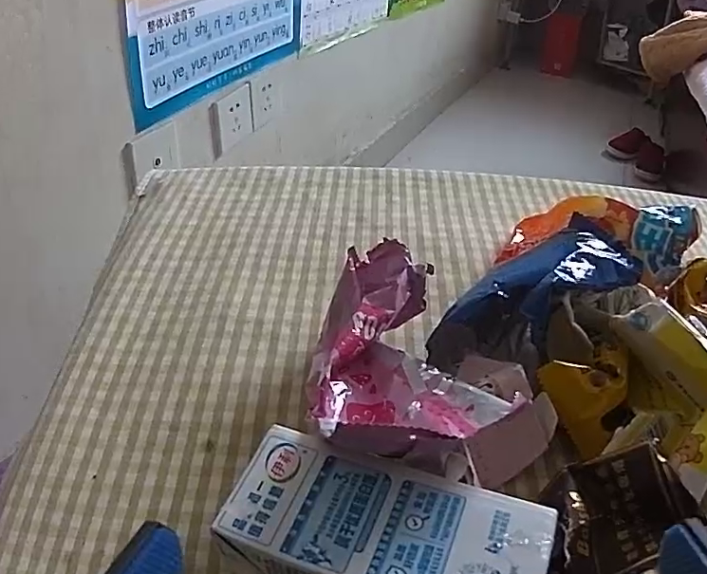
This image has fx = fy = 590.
So how far away from us is the surface at (531, 167) in this picture?
151.6 centimetres

So how far away from us is the surface at (205, 332) in this picture?
31.3 centimetres

So how far away from us is the surface at (464, 64) in this picture?
188.7 centimetres

So how far away from us is the surface at (704, 100) in this picture?
100.2 centimetres

So how far away from us is the surface at (106, 89) in this picture?
61.5 centimetres

So how far away from us is the surface at (202, 490) in this picture?
23.4 centimetres

